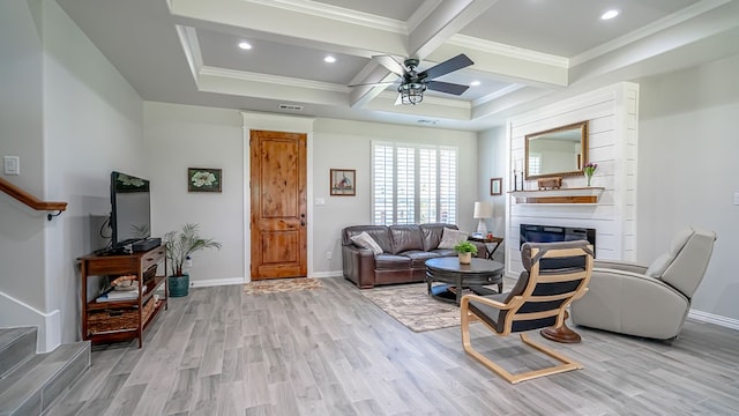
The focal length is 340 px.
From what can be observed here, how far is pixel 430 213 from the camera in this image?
677cm

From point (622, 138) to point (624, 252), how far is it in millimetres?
1426

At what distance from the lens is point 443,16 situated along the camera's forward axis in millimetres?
2965

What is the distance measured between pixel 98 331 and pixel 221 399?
4.81 feet

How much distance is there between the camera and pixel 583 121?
472 cm

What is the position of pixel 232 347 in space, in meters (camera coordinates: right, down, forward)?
(-1.23, 1.25, 3.09)

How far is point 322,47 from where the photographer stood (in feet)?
11.1

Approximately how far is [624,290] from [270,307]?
148 inches

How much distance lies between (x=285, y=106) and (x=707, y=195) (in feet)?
17.7

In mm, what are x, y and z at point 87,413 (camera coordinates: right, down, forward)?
(-1721, 1250, 2100)

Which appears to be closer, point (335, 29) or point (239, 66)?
point (335, 29)

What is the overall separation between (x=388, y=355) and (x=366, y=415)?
855 millimetres

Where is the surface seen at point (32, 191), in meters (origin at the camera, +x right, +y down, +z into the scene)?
(-2.41, -0.12, 2.46)

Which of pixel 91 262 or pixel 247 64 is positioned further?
pixel 247 64

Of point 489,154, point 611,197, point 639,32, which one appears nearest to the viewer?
point 639,32

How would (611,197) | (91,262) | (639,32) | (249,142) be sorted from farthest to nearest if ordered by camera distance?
(249,142), (611,197), (639,32), (91,262)

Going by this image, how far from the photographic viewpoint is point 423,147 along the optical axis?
670cm

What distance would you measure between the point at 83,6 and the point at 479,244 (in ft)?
18.2

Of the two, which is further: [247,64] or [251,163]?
[251,163]

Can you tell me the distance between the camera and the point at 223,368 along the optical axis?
2703 millimetres

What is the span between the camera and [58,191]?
2.64 meters

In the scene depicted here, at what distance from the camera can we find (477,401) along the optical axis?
224 cm

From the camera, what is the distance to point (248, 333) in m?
3.42
